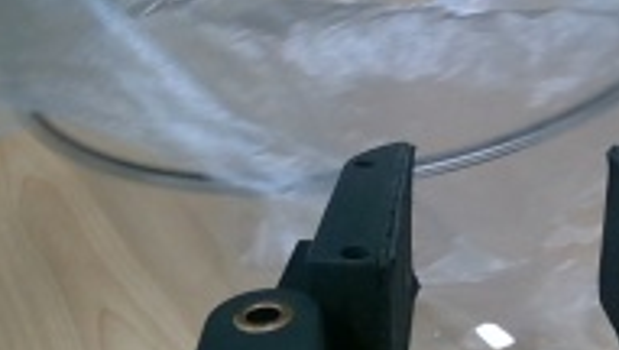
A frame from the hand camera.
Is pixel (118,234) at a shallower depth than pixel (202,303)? no
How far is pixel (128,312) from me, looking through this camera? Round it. 33cm
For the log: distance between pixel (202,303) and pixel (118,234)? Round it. 7cm
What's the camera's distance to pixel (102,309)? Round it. 33cm
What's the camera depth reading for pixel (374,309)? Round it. 7cm
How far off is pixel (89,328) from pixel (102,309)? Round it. 1cm
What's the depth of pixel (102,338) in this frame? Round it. 32cm
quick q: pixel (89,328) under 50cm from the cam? yes
